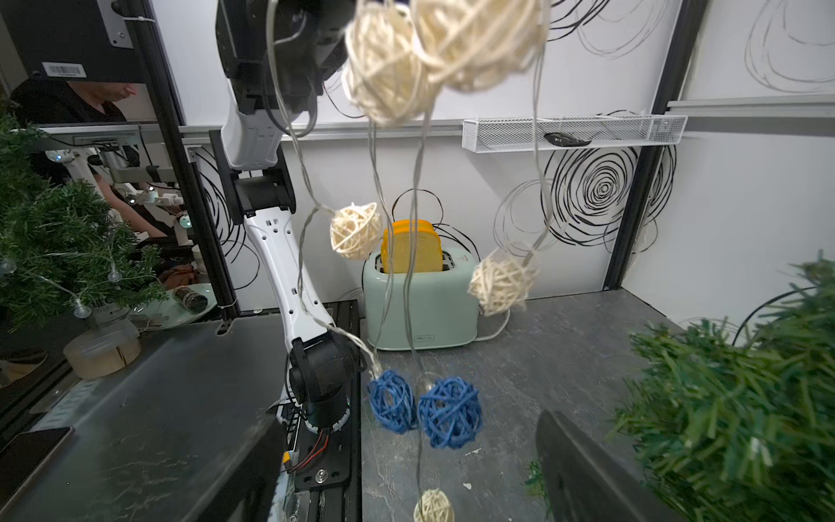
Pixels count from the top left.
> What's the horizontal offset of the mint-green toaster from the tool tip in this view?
57 mm right.
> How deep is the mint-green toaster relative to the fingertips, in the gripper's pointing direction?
~383 mm.
